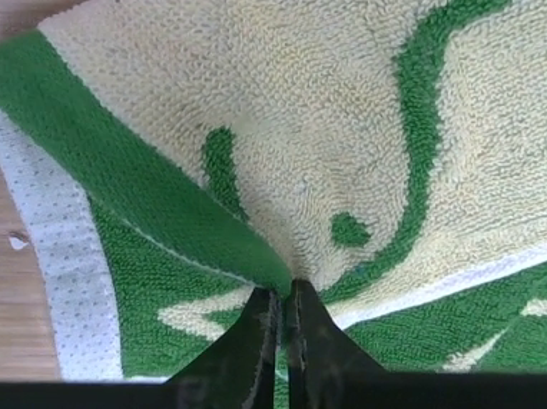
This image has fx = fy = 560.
> How far do the arm's fingertips sit from the towel at (467,120)?
roughly 6.3 cm
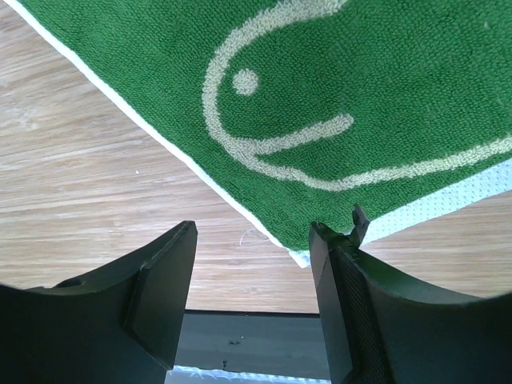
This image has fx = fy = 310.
> How far do the arm's fingertips sit from the green towel at (310,108)?
roughly 6.2 cm
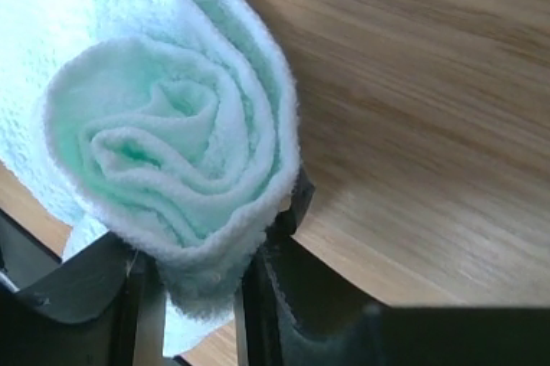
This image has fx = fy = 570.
> How far do the arm's fingertips sit from the towel at (115,72)?
roughly 4.4 cm
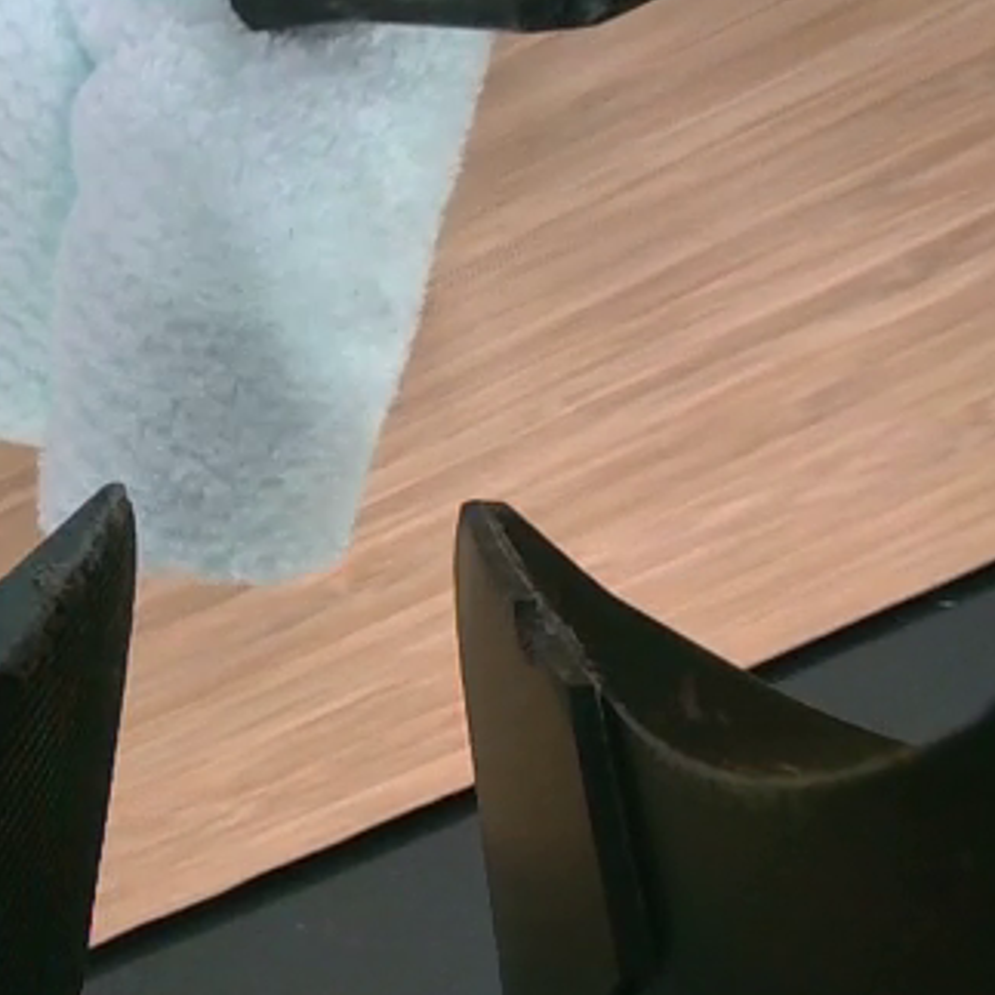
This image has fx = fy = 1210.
> How far do the arm's fingertips sit from the towel at (66,214)?
roughly 6.7 cm
